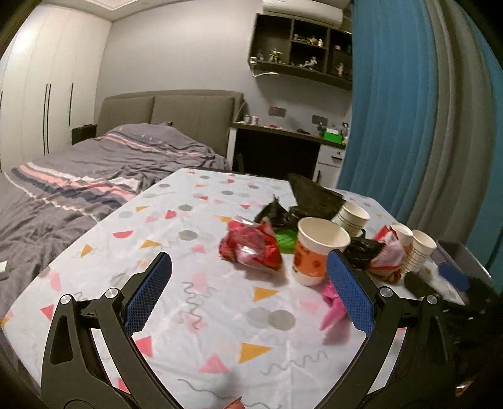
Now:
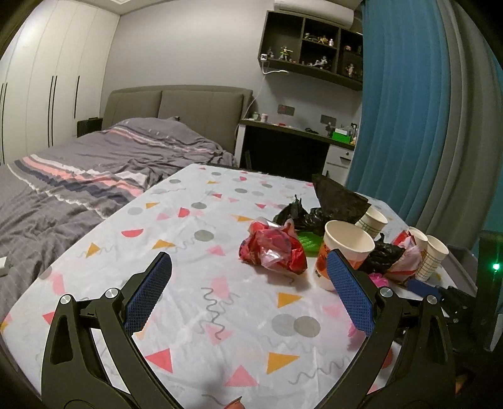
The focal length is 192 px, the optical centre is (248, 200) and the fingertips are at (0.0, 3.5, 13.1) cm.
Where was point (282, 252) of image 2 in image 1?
[257, 249]
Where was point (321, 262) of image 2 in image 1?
[297, 258]
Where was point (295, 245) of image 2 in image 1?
[269, 241]
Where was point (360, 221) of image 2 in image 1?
[339, 218]
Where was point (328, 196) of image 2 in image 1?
[304, 194]
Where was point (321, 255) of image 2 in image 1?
[296, 252]
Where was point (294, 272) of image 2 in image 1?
[271, 268]
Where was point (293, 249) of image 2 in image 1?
[267, 246]
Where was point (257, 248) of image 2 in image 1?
[234, 245]
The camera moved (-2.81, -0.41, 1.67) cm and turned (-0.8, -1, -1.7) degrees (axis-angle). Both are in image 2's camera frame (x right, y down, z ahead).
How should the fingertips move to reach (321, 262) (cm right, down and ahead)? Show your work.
Match in image 1: (297, 258)
Lens distortion: too large to triangulate
Estimated depth ≈ 23.1 cm
Right of the camera ≈ 9.5 cm
Down from the camera ≈ 8.1 cm
From the fingertips = (right, down, depth) − fingertips = (9.5, 8.1, 23.1) − (0.0, 3.5, 13.1) = (9.5, 4.6, 10.0) cm
Is that point where the fingertips would close? no
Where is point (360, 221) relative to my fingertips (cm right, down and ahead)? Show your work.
Match in image 1: (339, 218)
Lens distortion: too large to triangulate
Estimated depth ≈ 30.7 cm
Right of the camera ≈ 20.3 cm
Down from the camera ≈ 3.8 cm
From the fingertips = (right, down, depth) − fingertips = (20.3, 3.8, 30.7) − (0.0, 3.5, 13.1) = (20.3, 0.3, 17.6) cm
Is that point where the fingertips would close? no
